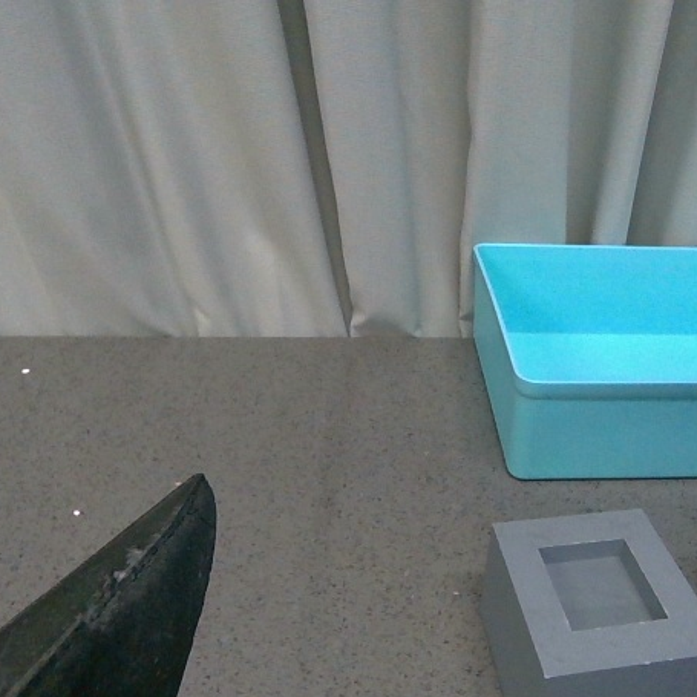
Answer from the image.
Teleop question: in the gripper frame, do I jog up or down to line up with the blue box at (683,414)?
down

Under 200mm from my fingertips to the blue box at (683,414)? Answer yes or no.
no

